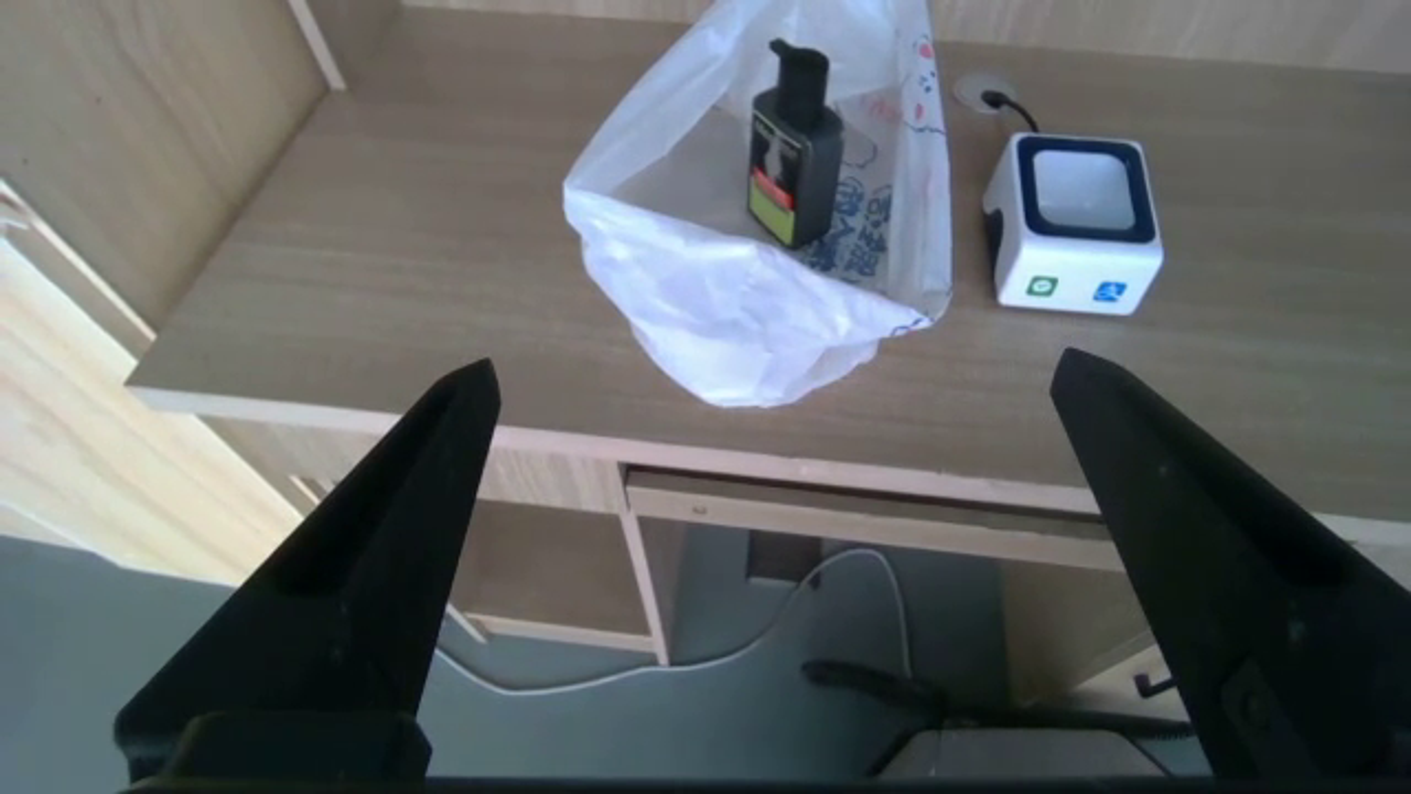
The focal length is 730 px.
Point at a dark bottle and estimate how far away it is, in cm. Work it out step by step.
Position in the image: (796, 140)
Opposite edges: (753, 142), (841, 148)
Size in the image = √((841 - 753)² + (148 - 142)²) = 88 px
Actual size ≈ 5.9 cm
Distance from the camera = focal length × actual size / size in the image = 730 × 5.9 / 88 = 48.9 cm
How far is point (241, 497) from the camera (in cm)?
70.7
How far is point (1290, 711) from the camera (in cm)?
7.7
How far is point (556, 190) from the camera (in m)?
0.553
